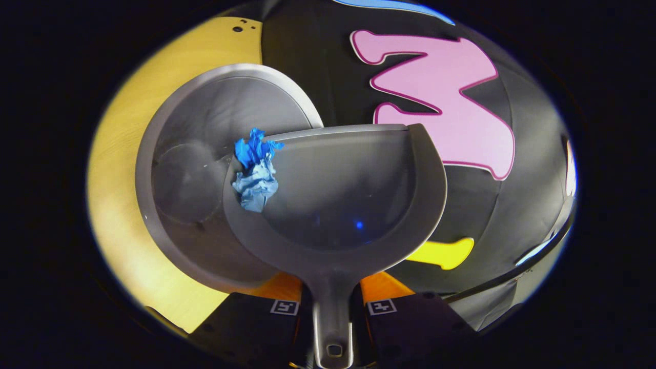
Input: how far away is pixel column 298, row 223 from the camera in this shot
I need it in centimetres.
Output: 15.6 centimetres
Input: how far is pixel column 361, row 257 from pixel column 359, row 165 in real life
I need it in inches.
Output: 3.9 inches
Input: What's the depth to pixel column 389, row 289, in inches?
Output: 3.1 inches
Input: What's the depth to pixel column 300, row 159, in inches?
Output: 6.6 inches
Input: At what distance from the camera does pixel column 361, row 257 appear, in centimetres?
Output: 12.2 centimetres
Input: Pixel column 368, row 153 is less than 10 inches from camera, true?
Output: yes
